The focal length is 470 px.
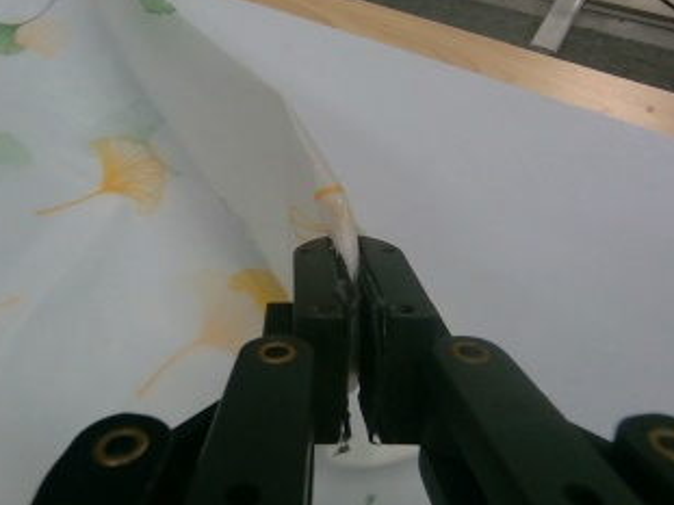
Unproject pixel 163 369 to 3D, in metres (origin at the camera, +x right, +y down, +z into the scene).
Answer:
(-0.065, 0.044, 0.173)

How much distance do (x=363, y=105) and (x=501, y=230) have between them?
9.6cm

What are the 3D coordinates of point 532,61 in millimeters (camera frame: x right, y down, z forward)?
(112, -110, 279)

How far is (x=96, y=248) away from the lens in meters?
0.199

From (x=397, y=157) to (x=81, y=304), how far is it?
0.507 feet

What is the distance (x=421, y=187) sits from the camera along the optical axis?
8.60 inches

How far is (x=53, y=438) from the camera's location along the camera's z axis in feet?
0.523

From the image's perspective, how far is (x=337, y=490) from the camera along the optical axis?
0.506 feet

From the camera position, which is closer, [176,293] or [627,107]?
[176,293]

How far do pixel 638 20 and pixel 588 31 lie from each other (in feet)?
0.435

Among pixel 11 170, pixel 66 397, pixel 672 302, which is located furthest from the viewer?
pixel 11 170

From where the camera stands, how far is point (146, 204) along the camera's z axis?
0.692 ft

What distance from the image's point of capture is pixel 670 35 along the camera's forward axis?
111.7 centimetres

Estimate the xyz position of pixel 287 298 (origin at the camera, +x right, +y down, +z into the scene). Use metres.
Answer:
(-0.020, 0.018, 0.189)

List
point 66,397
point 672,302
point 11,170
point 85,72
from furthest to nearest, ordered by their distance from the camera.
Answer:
point 85,72 > point 11,170 > point 672,302 > point 66,397

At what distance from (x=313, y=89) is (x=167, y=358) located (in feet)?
0.512

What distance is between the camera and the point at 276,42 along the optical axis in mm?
270

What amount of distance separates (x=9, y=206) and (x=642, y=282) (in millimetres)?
277

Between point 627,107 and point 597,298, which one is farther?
point 627,107

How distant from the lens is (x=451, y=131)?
23.7 centimetres

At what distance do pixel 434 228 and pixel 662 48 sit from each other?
3.946ft

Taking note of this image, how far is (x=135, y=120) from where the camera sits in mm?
237

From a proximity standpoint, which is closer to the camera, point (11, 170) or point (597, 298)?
point (597, 298)
